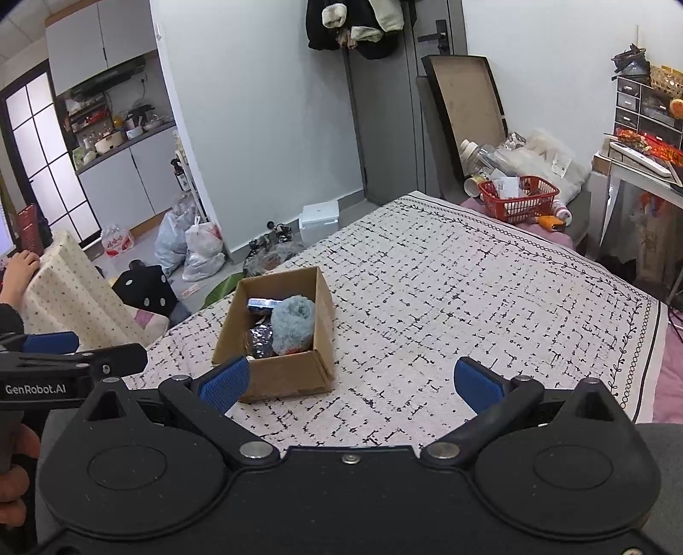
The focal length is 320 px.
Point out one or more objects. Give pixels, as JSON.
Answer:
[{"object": "spotted cloth", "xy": [73, 295]}]

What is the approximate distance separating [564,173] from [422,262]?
69.0 centimetres

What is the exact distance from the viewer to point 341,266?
2.244 ft

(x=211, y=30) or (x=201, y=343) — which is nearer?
(x=201, y=343)

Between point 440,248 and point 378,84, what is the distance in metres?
1.185

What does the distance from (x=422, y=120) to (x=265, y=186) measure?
2.792 feet

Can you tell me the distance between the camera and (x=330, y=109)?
5.145 ft

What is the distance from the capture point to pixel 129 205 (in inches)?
80.95

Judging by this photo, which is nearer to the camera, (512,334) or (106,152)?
(512,334)

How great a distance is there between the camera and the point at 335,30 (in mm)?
1109

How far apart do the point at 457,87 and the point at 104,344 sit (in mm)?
1273

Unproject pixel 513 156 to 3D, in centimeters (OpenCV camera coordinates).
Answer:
(51.1, -39.4, 85.4)

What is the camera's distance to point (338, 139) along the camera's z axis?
1.686 metres

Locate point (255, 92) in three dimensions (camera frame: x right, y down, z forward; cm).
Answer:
(-46.0, -90.8, 128.4)

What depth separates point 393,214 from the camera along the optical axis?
31.93 inches

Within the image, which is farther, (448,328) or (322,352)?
(448,328)

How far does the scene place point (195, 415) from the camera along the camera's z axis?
0.066m

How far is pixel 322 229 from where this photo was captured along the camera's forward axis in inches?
61.71
